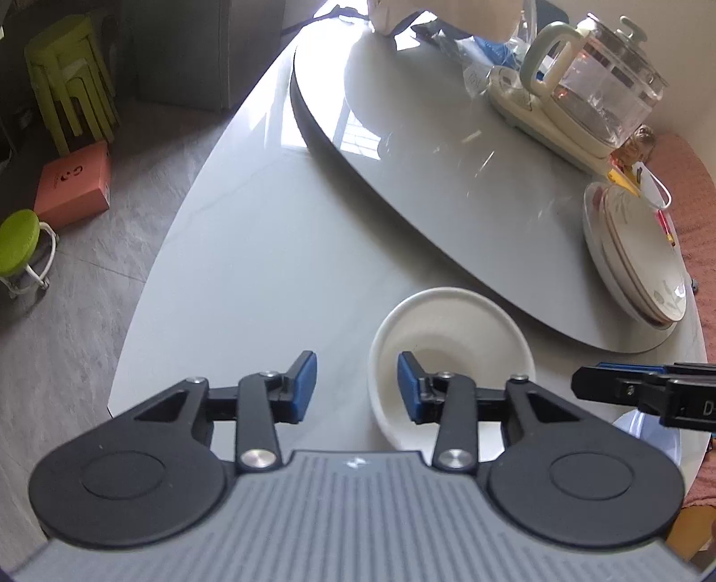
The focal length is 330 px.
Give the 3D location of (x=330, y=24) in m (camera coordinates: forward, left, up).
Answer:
(0.427, 0.043, 0.422)

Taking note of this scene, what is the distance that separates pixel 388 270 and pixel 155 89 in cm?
168.0

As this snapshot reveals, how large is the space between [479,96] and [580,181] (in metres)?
0.189

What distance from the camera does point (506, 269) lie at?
0.880 feet

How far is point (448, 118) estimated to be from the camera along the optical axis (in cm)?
35.4

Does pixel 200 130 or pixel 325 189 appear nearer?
pixel 325 189

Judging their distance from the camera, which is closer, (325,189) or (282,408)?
(282,408)

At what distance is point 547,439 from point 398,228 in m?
0.238

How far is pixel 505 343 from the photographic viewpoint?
205 mm

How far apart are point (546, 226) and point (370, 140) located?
0.665 ft

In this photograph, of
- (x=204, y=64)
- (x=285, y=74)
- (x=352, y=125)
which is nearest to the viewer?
(x=352, y=125)

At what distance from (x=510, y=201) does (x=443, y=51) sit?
1.165 feet

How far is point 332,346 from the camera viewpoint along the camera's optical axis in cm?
22.6

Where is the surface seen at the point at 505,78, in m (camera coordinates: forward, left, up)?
(0.393, -0.220, 0.303)

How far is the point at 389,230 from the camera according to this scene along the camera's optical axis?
0.917 feet

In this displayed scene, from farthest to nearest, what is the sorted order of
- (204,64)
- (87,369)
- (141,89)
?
(141,89)
(204,64)
(87,369)

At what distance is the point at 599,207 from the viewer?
286 mm

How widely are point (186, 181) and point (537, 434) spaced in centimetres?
136.3

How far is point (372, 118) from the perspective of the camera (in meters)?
0.318

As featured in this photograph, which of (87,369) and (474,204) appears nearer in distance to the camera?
(474,204)

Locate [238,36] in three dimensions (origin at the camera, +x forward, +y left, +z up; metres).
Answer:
(1.047, 0.493, 1.027)

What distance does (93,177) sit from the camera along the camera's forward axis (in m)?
0.948

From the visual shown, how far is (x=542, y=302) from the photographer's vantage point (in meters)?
0.264
